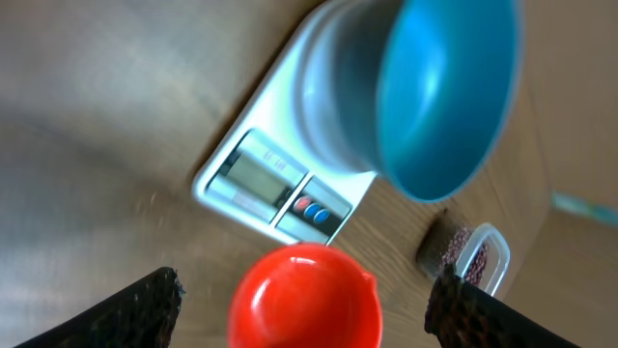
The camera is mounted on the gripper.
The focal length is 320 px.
The red button sits 17.7cm from the gripper's fingertips.
The white scale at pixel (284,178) sits 16.0cm from the gripper's fingertips.
The blue bowl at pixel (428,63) sits 25.0cm from the gripper's fingertips.
